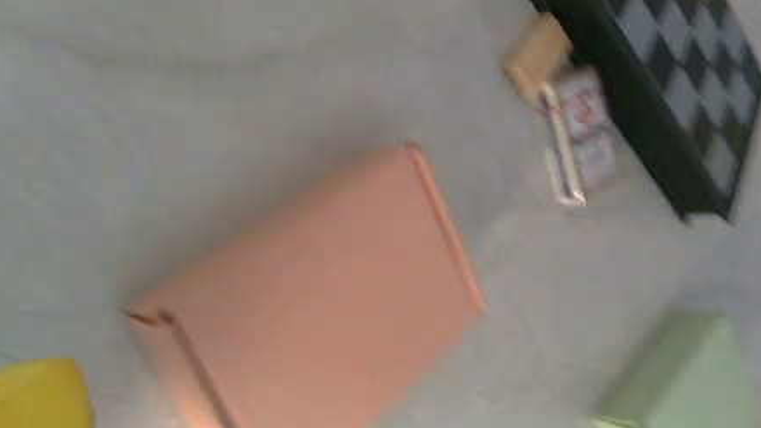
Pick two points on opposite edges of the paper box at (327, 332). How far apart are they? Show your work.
Physical span: about 15.5 cm
Opposite edges: (184, 423), (463, 248)
Apparent span = sqrt((463 - 184)^2 + (423 - 248)^2) = 329 px
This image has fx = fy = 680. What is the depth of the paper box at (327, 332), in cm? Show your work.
Depth = focal length * physical span / apparent span = 680 * 15.5 / 329 = 32.0 cm
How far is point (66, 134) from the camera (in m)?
0.28
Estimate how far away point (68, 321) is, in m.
0.27
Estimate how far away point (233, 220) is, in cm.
32.2
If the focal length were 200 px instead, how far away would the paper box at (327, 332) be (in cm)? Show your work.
Depth = focal length * physical span / apparent span = 200 * 15.5 / 329 = 9.4 cm
